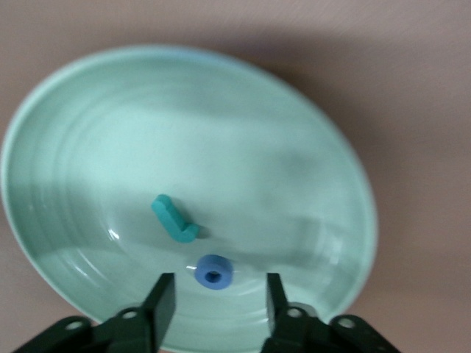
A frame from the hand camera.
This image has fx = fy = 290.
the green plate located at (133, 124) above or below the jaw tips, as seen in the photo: above
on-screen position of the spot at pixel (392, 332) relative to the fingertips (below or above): below
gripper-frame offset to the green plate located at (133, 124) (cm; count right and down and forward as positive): -4.3, -9.2, -1.0
